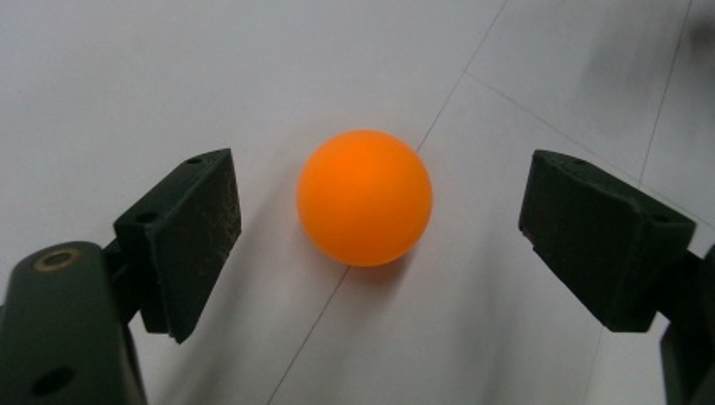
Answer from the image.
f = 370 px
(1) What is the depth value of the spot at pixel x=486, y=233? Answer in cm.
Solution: 13.8 centimeters
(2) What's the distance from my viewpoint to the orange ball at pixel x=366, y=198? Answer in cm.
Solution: 9.2 centimeters
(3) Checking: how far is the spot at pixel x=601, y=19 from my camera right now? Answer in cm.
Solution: 19.5 centimeters
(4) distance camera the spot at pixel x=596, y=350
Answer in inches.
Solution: 5.2 inches
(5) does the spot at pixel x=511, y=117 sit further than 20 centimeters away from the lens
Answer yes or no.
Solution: No
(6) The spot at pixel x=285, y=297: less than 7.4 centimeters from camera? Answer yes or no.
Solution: No
